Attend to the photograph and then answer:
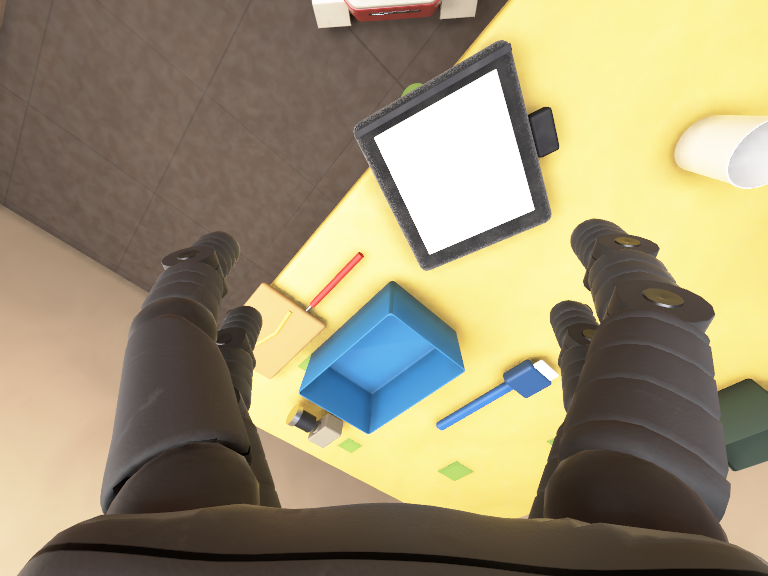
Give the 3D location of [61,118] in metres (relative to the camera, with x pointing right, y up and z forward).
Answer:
(-1.259, 0.662, 1.229)

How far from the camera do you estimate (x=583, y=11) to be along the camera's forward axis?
1.507 feet

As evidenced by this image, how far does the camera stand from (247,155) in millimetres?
1268

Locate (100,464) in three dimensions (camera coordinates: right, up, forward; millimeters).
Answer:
(-1002, -624, 1112)

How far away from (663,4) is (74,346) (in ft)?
6.43

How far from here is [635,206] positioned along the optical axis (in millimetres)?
600

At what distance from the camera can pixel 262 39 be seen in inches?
42.18

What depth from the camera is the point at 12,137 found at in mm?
1274

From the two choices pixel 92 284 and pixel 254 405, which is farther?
pixel 92 284

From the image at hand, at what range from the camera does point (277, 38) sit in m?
1.07

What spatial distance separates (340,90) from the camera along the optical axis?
44.80 inches

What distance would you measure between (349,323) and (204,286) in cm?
65.4

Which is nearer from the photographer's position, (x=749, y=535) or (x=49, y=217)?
(x=749, y=535)

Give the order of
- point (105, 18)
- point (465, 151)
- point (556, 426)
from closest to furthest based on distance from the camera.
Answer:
point (465, 151) → point (556, 426) → point (105, 18)

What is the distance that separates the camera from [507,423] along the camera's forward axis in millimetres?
947

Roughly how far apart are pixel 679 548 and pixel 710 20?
0.74 meters

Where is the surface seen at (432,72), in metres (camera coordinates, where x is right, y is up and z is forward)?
(0.169, 0.752, 1.098)

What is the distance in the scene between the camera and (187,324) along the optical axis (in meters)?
0.07

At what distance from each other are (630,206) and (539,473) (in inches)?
36.37

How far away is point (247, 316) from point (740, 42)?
77.6 centimetres

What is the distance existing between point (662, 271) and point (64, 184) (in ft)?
6.54

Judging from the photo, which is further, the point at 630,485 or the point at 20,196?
the point at 20,196

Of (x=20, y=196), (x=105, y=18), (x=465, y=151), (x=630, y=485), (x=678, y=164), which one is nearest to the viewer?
(x=630, y=485)
